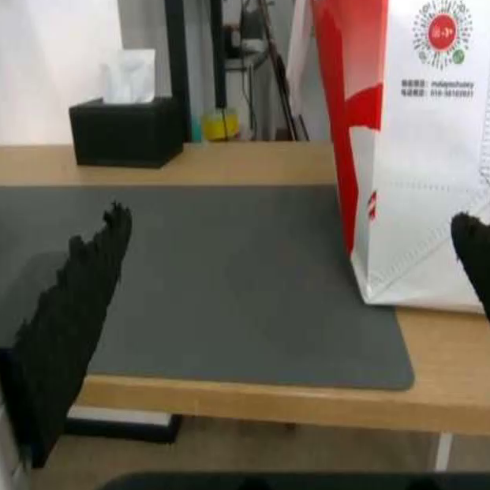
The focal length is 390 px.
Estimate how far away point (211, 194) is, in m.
0.658
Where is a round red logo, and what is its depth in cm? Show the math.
Position in the image: (441, 33)
Endpoints: (428, 32), (457, 32)
Size in pixels = 457 − 428 = 29 px
Real size ≈ 2.3 cm
Distance = focal length × real size / size in pixels = 390 × 2.3 / 29 = 30.9 cm
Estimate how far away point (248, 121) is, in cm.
213.6
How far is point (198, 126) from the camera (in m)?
1.196
